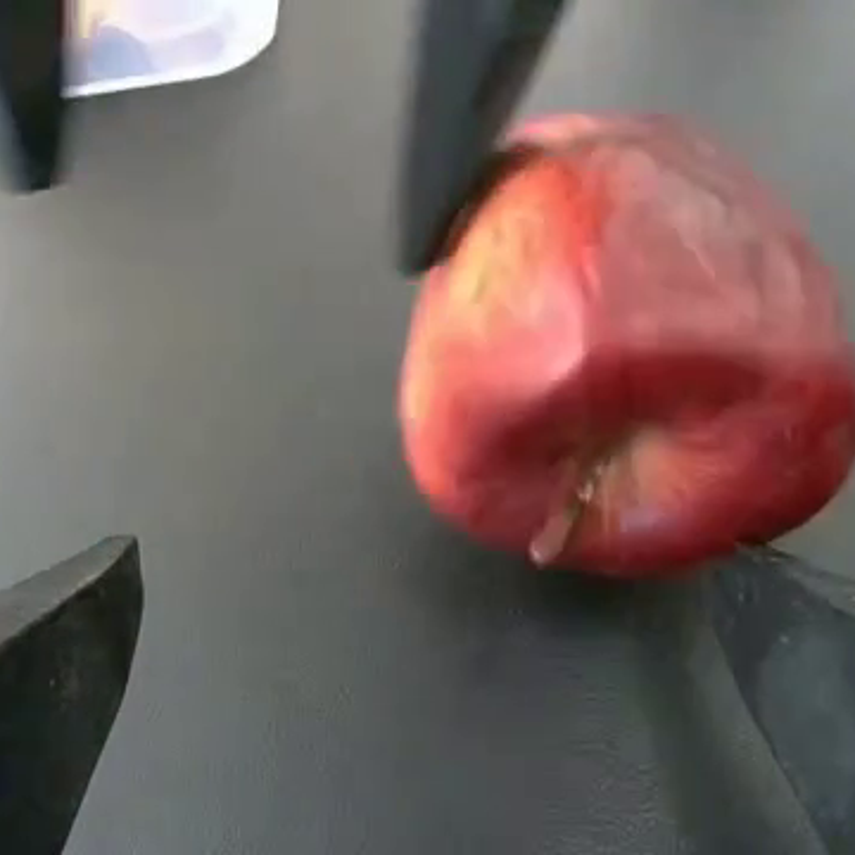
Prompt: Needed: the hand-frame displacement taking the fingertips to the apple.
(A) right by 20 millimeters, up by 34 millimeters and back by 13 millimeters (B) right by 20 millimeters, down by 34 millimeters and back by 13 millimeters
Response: (A)

